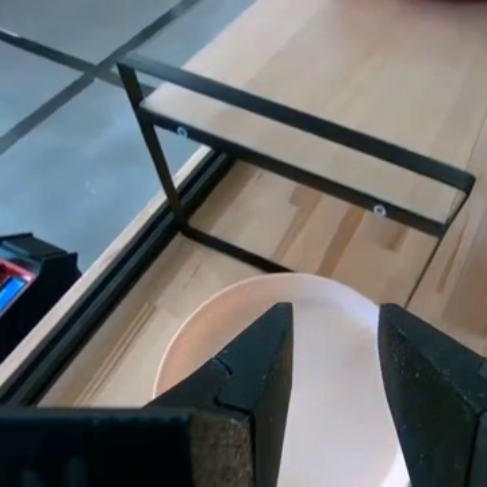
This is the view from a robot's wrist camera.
gripper tip distance to the pale pink plate at [333, 365]:
23.3 centimeters
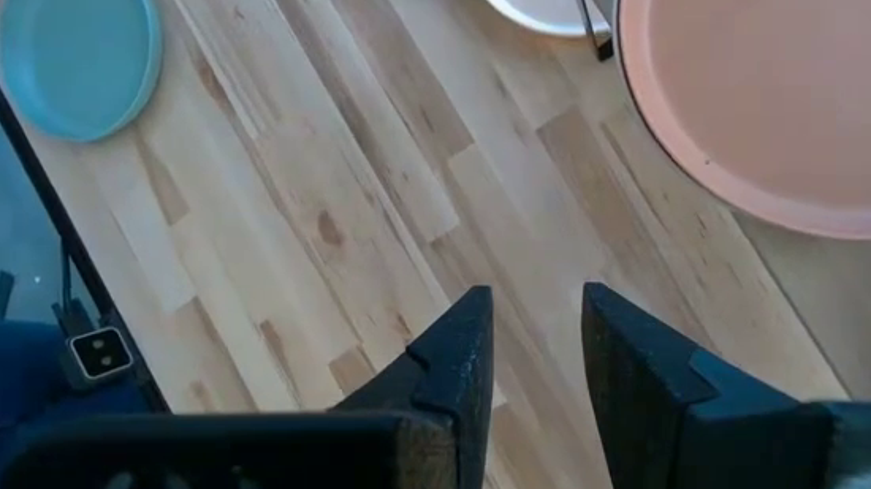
gripper tip distance to the pink plate at [798, 78]:
18.9 centimeters
